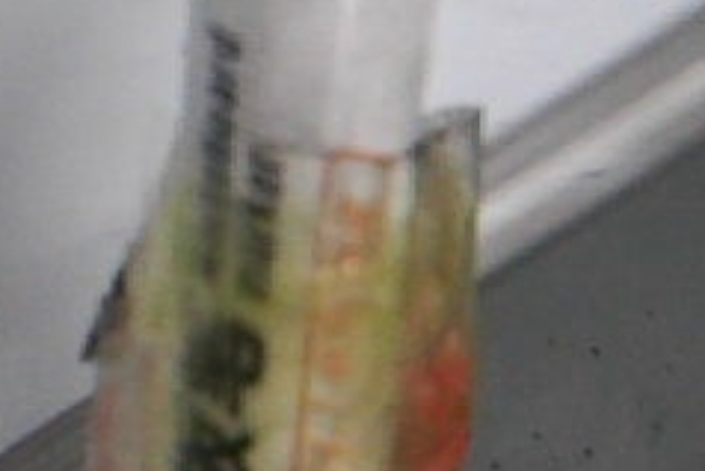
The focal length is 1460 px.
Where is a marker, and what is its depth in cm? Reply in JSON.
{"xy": [282, 386], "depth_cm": 9.0}
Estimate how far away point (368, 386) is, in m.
0.091
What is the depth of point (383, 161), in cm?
8.6
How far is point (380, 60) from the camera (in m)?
0.084
